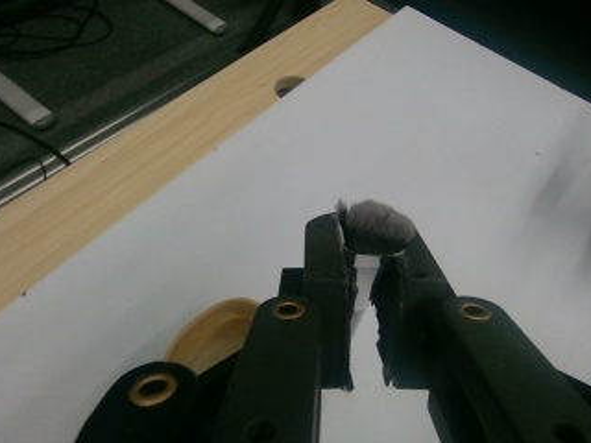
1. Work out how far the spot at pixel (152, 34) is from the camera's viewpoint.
Around 149 centimetres
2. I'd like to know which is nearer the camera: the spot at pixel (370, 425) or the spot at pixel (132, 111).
The spot at pixel (370, 425)
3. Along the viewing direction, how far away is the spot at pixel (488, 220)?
Around 39 centimetres
